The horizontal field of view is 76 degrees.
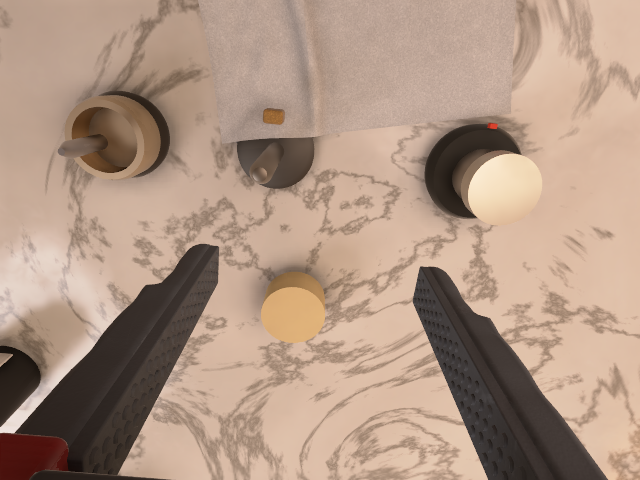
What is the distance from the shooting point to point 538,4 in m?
0.551

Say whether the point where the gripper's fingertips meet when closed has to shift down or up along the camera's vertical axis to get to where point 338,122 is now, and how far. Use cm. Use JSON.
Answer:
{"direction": "up", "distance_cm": 18.8}

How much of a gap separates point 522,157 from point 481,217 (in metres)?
0.086

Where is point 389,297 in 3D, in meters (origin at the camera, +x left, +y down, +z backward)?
(-0.121, 0.100, -0.709)

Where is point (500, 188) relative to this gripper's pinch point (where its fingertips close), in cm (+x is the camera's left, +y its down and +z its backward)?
(-22.7, -7.9, -34.2)

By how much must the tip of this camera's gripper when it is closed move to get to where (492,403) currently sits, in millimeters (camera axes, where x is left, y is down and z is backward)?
(-41, 24, 72)

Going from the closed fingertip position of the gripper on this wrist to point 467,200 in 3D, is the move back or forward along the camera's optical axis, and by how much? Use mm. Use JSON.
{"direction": "forward", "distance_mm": 352}

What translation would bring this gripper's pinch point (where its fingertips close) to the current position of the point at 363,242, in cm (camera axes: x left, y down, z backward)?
(-7.3, -1.0, -50.5)

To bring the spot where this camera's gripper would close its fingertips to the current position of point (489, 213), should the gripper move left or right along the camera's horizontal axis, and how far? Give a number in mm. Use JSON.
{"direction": "right", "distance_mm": 218}

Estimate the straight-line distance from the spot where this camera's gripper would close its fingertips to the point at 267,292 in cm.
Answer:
49.3

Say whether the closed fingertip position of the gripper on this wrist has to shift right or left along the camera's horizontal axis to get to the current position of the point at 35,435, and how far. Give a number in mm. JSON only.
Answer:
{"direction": "left", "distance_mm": 48}

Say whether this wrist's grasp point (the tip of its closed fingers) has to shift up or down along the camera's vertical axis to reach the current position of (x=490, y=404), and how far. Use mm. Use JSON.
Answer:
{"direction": "down", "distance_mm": 25}

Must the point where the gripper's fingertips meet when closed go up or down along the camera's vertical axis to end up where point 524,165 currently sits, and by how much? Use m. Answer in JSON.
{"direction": "up", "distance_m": 0.105}

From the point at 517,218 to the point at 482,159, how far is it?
3.53 inches

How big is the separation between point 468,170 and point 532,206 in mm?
92

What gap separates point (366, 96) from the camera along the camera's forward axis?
592 millimetres

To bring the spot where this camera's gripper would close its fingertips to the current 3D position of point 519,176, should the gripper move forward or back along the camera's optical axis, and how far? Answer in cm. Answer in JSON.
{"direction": "forward", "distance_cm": 33.7}

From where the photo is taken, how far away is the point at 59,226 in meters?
0.662

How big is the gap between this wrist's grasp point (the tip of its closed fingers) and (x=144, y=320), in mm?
76

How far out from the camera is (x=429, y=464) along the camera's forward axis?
2.781 feet
